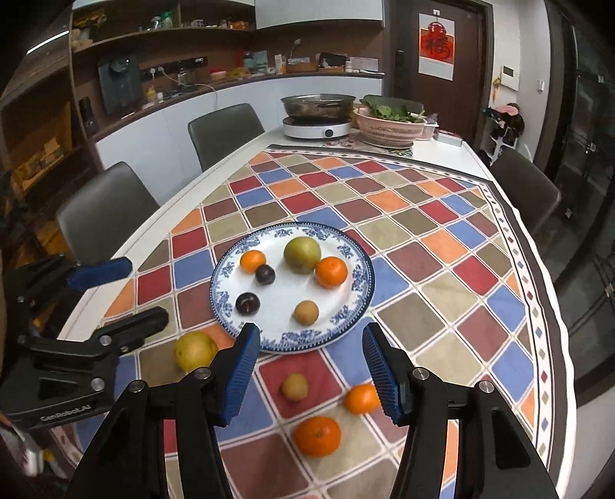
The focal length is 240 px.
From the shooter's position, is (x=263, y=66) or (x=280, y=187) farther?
(x=263, y=66)

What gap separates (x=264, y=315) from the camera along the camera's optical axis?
272 millimetres

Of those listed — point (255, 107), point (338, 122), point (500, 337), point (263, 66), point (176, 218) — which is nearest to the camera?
point (500, 337)

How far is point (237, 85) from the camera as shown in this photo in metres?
1.150

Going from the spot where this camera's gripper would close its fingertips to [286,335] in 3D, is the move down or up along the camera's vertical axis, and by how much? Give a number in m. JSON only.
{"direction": "down", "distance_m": 0.040}

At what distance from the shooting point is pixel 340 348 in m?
0.244

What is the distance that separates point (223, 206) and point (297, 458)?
449mm

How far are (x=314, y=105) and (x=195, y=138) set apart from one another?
17.78 inches

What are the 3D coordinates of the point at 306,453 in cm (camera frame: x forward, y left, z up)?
(15.4, 0.4, -15.9)

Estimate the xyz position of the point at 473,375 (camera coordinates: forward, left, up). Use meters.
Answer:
(0.201, -0.185, -0.127)

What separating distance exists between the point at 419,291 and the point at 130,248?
52.9cm

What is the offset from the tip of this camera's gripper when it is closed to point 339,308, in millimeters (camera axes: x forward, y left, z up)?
(142, -32, -14)

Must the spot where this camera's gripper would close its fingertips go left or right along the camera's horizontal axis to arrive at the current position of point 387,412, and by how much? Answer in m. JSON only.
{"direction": "right", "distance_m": 0.026}

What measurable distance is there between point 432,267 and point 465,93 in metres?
2.237

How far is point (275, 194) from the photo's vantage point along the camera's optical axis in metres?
0.473

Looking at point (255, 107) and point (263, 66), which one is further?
point (263, 66)

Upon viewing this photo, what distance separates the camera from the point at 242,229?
15.62 inches

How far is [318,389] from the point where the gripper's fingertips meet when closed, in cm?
12.2

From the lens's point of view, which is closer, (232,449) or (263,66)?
(232,449)

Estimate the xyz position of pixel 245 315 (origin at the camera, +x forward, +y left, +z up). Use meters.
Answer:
(0.269, 0.078, -0.060)

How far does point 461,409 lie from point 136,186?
38.53 inches

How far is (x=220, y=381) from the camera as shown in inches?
2.90

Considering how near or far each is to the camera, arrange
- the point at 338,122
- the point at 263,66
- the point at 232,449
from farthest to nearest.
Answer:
the point at 263,66 → the point at 338,122 → the point at 232,449

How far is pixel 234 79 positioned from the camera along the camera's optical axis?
1.293 meters

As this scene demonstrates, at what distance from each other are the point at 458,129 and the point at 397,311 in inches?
90.66

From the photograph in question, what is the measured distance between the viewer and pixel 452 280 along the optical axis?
297 mm

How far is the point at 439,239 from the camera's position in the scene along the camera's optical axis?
14.07 inches
